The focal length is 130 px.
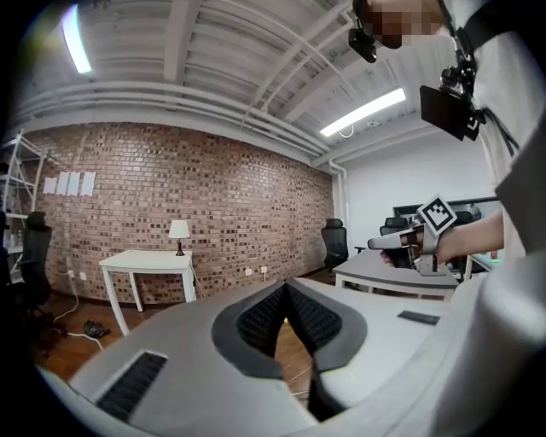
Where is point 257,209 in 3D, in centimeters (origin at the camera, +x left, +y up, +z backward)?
(34.8, 9.2, -187.8)

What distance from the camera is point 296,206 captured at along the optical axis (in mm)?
2331

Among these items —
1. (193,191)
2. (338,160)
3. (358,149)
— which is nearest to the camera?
(193,191)

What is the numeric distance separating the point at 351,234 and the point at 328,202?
0.900 metres

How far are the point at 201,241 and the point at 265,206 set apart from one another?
102.7cm

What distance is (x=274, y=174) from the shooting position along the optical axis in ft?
6.851

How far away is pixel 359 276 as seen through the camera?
2.291 feet

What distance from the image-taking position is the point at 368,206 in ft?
7.666

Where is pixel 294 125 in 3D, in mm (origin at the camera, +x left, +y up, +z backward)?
(-257, 1685, -2093)

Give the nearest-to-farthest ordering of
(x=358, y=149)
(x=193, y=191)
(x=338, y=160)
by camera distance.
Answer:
(x=193, y=191), (x=358, y=149), (x=338, y=160)

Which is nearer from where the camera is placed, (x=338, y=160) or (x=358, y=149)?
(x=358, y=149)

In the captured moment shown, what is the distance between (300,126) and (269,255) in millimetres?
2383

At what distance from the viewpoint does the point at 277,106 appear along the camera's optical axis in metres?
1.664

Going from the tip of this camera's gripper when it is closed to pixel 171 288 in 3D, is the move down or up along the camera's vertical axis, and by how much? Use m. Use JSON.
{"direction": "down", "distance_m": 0.806}

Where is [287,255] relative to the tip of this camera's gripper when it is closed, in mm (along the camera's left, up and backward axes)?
(-99, -630, -2027)

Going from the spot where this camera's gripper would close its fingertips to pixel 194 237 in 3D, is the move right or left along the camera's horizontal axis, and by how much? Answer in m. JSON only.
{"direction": "left", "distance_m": 1.046}

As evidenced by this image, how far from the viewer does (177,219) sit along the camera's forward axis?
49.69 inches

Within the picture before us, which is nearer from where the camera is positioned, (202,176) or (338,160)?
(202,176)

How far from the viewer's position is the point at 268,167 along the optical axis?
2030 mm

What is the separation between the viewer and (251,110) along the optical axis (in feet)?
4.391

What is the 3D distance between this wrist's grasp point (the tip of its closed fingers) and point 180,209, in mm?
1671

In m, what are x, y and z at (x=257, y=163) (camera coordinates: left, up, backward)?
(0.369, 0.819, -1.912)

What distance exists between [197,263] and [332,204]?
294.8 centimetres

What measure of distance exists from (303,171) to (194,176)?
1.927 meters

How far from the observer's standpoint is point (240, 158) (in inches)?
68.88

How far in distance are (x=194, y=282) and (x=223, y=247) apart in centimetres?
57.5
